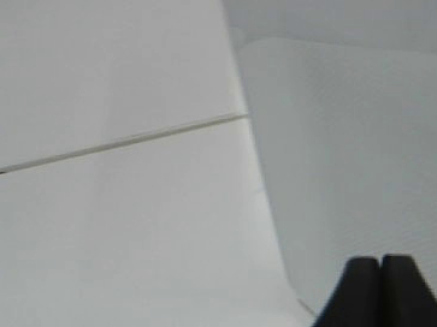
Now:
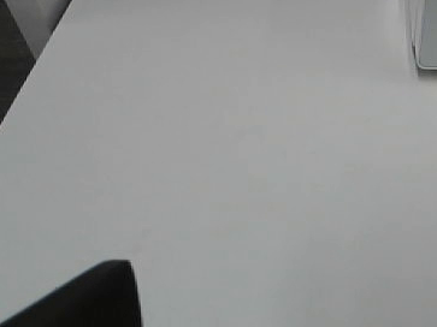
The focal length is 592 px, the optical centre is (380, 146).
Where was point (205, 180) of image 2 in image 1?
out of view
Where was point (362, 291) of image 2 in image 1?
out of view
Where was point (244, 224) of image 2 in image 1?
out of view
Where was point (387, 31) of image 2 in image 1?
[261, 245]
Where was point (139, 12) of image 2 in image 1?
out of view
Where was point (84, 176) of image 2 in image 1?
out of view
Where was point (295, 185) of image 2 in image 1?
out of view
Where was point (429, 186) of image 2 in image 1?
out of view
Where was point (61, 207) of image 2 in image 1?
out of view
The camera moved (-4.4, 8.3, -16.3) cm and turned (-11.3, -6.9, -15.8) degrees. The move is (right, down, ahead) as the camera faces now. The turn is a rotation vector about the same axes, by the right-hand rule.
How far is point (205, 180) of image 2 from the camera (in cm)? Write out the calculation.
Match in image 1: out of view, so can't triangulate
Estimated depth ≈ 46.5 cm
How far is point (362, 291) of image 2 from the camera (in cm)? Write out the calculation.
Match in image 1: out of view, so can't triangulate
Estimated depth ≈ 40.4 cm
